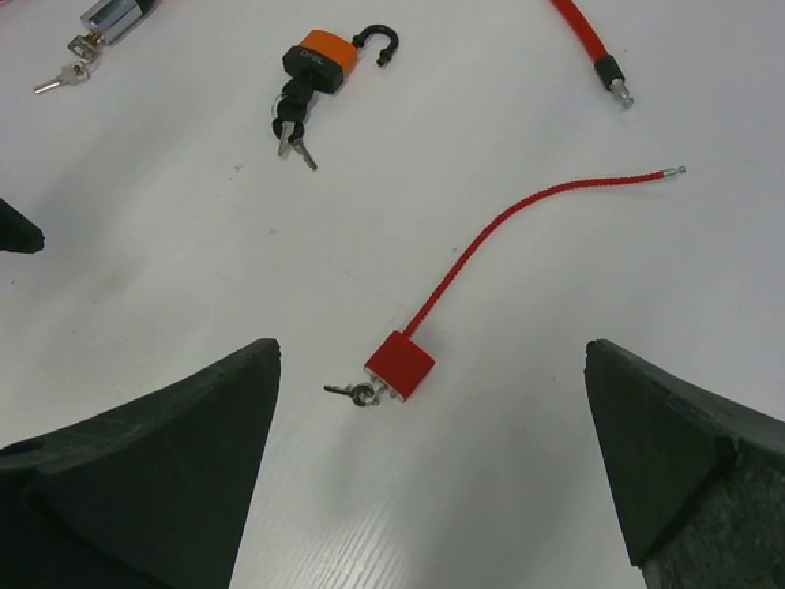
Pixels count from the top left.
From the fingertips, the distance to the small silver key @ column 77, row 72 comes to 17.0 in.
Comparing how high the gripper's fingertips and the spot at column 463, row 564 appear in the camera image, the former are higher.
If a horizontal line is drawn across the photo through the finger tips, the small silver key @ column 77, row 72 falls above it.
